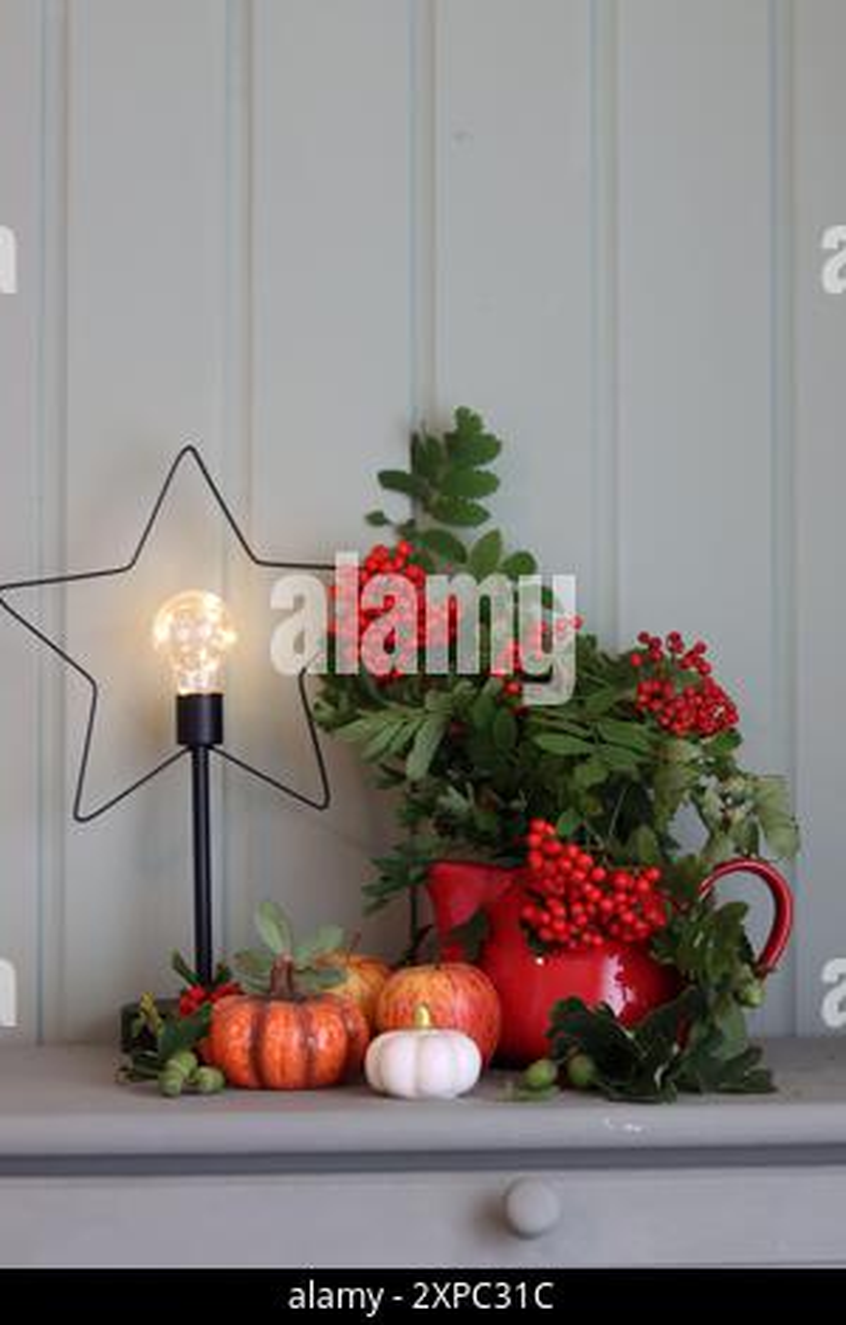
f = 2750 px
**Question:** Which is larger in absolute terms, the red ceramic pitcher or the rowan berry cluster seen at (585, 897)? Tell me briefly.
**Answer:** Going with the red ceramic pitcher.

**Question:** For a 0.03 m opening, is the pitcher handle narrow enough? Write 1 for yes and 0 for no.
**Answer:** 0

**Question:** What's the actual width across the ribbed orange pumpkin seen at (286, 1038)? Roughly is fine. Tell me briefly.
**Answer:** Something like 0.1 m.

